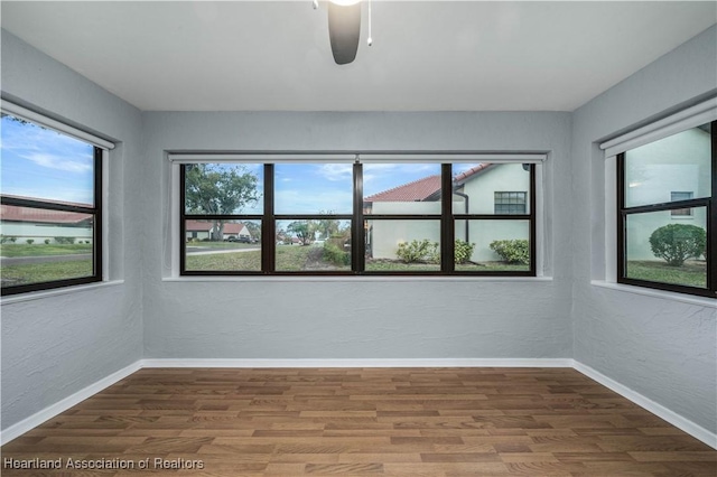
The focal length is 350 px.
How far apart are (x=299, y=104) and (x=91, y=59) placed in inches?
62.0

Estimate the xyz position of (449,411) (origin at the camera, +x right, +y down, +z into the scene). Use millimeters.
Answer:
(680, 1288, 2607)

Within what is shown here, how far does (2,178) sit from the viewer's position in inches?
92.9

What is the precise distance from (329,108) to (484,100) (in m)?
1.44

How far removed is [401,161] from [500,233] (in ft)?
4.26

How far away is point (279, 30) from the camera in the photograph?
7.06 ft

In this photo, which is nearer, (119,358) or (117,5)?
(117,5)

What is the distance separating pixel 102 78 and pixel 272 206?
1730 mm

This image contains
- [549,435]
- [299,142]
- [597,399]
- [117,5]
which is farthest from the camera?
[299,142]

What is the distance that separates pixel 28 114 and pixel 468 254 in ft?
12.4

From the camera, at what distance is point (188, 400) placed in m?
2.80

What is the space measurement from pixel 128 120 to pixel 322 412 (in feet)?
10.3

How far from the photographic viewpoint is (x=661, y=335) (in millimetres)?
2533

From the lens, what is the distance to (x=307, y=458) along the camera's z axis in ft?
6.79

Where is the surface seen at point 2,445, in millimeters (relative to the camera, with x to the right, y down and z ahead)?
(-2219, 1290, 2186)

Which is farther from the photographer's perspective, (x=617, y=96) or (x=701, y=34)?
(x=617, y=96)

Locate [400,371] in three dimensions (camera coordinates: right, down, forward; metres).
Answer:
(0.41, 1.29, 3.40)

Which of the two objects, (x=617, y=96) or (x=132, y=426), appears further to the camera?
(x=617, y=96)

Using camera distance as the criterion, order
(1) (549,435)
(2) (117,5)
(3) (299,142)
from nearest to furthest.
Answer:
1. (2) (117,5)
2. (1) (549,435)
3. (3) (299,142)

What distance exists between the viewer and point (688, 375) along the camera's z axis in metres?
2.34

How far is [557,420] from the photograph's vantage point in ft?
8.14

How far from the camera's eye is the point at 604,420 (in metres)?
2.48

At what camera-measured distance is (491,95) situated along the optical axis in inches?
122
